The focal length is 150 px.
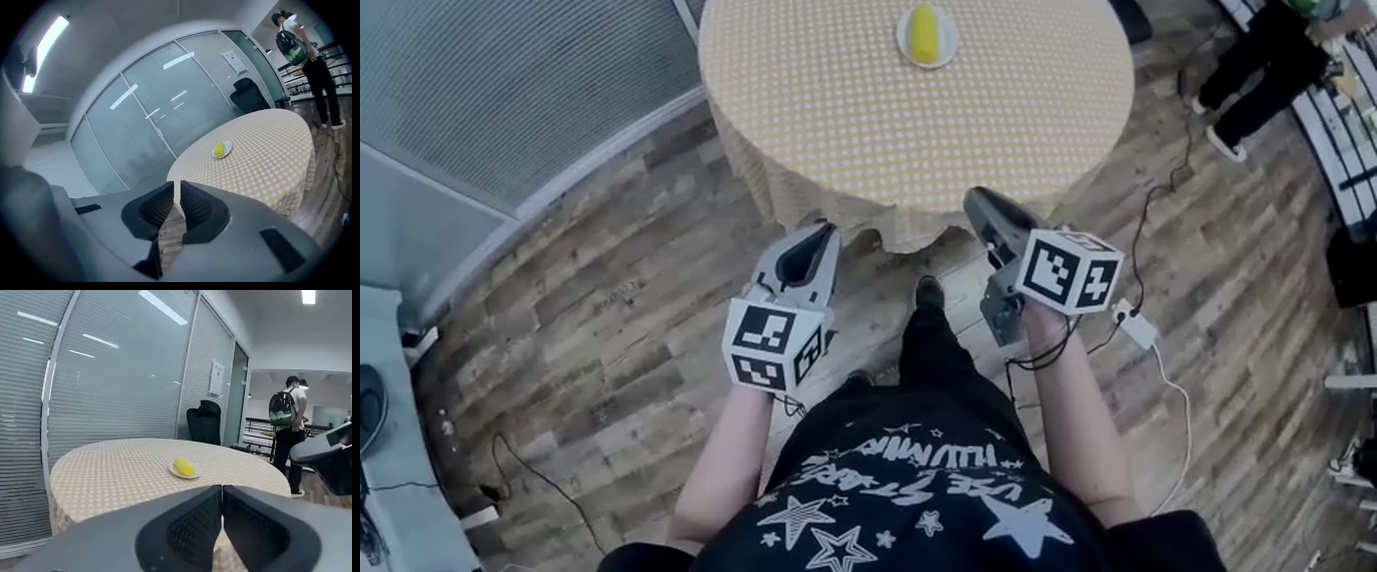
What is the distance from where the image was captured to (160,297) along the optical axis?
41.21 inches

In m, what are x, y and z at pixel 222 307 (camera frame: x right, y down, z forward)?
(0.558, -1.731, 1.649)

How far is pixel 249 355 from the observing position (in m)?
2.604

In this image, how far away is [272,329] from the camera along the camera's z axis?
2.332m

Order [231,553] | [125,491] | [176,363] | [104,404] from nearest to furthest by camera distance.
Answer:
[231,553] < [125,491] < [104,404] < [176,363]

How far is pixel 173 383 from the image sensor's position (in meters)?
1.403

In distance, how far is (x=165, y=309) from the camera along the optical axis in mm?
1117

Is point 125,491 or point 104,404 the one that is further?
point 104,404

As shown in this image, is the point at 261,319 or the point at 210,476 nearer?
the point at 210,476

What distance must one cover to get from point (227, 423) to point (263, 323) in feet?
7.843

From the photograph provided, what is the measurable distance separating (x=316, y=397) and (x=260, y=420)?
1.629 m

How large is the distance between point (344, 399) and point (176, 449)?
3991 mm

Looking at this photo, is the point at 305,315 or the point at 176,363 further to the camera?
the point at 305,315

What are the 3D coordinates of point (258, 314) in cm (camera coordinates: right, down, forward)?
(167.4, -256.7, 240.4)

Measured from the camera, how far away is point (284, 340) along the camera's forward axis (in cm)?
221.2

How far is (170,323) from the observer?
119.8 centimetres

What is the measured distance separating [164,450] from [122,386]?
1.798 ft

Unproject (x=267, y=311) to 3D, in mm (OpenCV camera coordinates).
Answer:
(1773, -2507, 2189)

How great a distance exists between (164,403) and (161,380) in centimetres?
20.6

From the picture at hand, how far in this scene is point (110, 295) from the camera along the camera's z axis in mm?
787

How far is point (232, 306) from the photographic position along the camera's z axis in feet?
5.973

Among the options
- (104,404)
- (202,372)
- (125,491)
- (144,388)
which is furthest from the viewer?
(202,372)

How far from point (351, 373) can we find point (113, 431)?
12.117 ft
